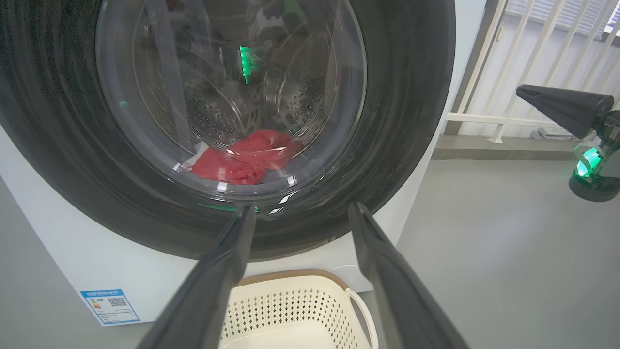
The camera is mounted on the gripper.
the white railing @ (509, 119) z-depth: 142.0 centimeters
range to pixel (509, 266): 67.8 centimeters
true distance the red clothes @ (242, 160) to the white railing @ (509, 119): 173.0 centimeters
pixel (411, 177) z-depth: 38.5 centimeters
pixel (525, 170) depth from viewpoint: 126.6 centimeters
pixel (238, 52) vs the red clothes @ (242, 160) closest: pixel (238, 52)
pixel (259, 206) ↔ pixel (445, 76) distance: 27.8 centimeters
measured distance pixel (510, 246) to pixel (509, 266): 10.5 centimeters
